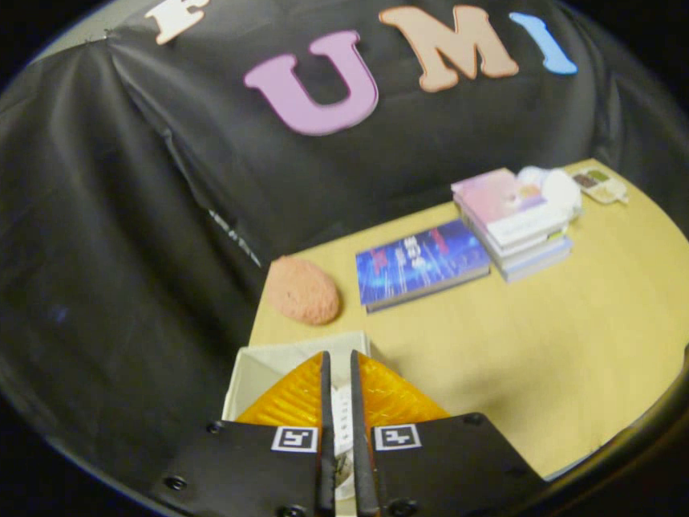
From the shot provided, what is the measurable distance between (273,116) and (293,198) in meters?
0.289

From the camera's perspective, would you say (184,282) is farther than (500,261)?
Yes

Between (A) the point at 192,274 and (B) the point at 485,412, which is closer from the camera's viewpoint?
(B) the point at 485,412

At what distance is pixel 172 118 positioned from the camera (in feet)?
1.786

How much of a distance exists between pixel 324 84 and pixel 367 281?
1.850ft

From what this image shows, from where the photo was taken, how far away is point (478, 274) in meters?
0.458

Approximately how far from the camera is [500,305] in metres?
0.402

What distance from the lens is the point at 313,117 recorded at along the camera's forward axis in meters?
0.592

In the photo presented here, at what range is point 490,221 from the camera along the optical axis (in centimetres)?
44.0

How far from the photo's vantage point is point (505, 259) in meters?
0.405

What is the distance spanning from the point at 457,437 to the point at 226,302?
0.761 m

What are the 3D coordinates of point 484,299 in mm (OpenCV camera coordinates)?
(256, 86, 426)

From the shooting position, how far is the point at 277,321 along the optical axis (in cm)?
60.5

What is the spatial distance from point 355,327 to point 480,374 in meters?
0.260

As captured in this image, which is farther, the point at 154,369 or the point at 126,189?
the point at 126,189

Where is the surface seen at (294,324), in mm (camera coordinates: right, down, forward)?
(-113, 173, 575)

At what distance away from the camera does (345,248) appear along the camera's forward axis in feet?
2.376

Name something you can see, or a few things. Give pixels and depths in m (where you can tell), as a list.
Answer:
- blue book [421,266]: 0.510 m
- cloth wall [102,238]
- wooden table [543,335]: 0.321 m
